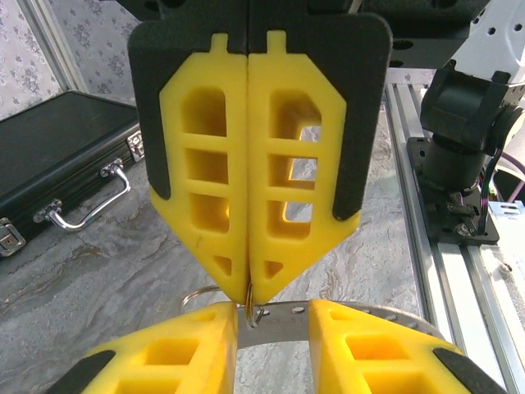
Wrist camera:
Q: How far does the black case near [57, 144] sit to either side of the jaws?
A: 27.9 centimetres left.
Q: Estimate the distance between the camera and the black case.
A: 41.9 centimetres.
